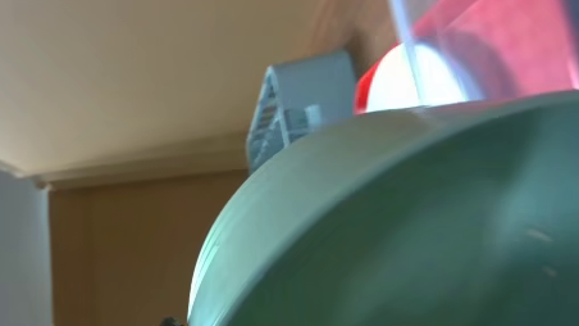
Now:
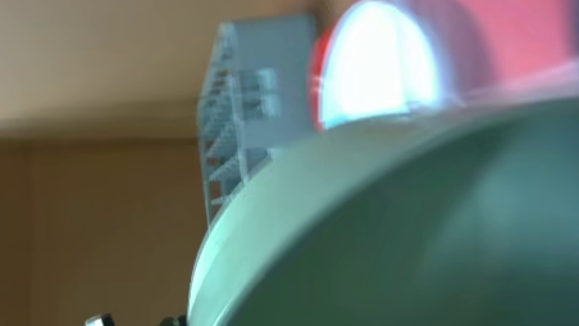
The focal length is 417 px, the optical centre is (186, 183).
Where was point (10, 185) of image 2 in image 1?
[75, 229]
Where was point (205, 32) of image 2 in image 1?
[248, 74]
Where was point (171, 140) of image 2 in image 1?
[221, 175]
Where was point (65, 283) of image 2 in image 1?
[132, 320]
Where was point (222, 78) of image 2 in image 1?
[269, 114]
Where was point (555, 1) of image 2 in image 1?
[563, 37]
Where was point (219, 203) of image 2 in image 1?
hidden
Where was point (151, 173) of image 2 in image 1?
[205, 209]
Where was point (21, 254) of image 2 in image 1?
[88, 294]
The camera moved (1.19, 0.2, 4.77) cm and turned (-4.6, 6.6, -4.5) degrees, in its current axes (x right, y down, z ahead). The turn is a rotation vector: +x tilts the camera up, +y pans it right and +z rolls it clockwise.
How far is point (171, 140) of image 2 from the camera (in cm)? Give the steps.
Match in image 1: (221, 175)
Lens distortion: small
With the camera's turn undone = (221, 175) rotated by (4.6, -6.6, 4.5) degrees = (175, 142)
Parallax in x = 175 - 171 = 4 px, too small to triangulate
Estimated depth ≈ 124.3 cm
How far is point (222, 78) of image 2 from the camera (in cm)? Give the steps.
Match in image 1: (269, 114)
Lens distortion: small
With the camera's turn undone = (269, 114) rotated by (4.6, -6.6, 4.5) degrees = (227, 85)
Parallax in y = 85 - 78 = 7 px, too small to triangulate
Estimated depth ≈ 71.3 cm
